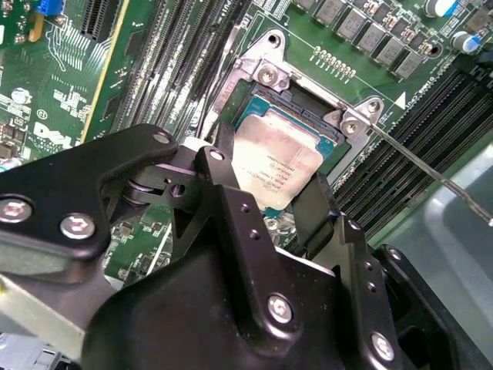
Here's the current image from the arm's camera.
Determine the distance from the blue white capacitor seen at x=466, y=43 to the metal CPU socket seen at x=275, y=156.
~90 millimetres

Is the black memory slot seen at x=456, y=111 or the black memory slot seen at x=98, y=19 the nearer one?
the black memory slot seen at x=98, y=19

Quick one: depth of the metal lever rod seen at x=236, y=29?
~129 millimetres

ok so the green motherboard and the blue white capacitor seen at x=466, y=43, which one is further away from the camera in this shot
the green motherboard

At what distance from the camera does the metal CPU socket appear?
~148 millimetres

